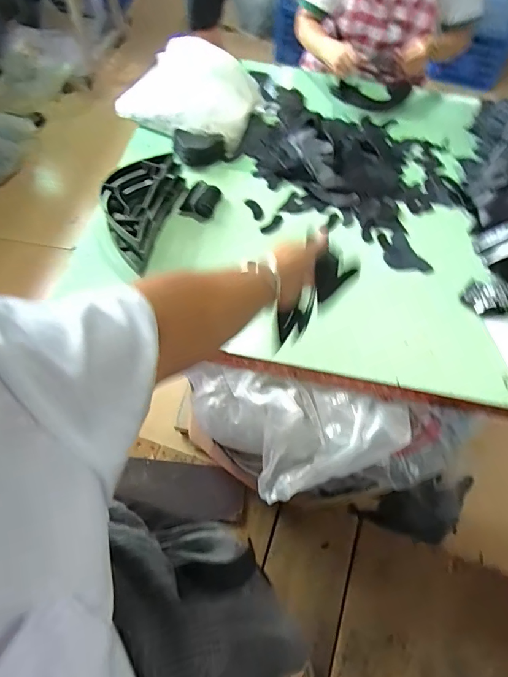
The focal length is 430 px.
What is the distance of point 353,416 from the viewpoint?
33.10 inches

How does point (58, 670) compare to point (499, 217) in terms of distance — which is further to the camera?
point (499, 217)

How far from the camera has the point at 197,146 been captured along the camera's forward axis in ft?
3.507

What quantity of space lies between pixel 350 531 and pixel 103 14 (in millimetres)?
2570

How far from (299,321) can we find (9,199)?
5.570 ft

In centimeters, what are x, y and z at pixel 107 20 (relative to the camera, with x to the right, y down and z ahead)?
(-73.4, -158.9, 214.8)

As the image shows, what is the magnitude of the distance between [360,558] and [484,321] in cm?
78.8

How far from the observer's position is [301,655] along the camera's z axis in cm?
109.5

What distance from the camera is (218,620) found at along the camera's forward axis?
42.2 centimetres

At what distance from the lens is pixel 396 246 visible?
3.310ft

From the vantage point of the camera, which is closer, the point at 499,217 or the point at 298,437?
the point at 298,437

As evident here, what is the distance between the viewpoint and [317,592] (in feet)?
3.836

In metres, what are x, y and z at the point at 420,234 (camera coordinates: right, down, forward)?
(0.396, -0.247, 1.023)

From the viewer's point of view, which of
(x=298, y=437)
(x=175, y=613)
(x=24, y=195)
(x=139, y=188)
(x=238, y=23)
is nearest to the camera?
(x=175, y=613)

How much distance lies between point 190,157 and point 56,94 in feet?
4.519

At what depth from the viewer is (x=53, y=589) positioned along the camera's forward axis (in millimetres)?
159

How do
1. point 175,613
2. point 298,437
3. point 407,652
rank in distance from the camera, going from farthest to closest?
point 407,652
point 298,437
point 175,613

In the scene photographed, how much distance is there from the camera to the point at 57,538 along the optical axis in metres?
0.168

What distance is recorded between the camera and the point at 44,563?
0.523 ft

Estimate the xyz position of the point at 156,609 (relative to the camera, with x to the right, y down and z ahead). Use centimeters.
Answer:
(-7.3, 20.1, 31.9)

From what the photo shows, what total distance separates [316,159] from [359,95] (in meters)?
0.345

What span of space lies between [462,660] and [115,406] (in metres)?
1.370

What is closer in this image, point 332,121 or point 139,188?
point 139,188
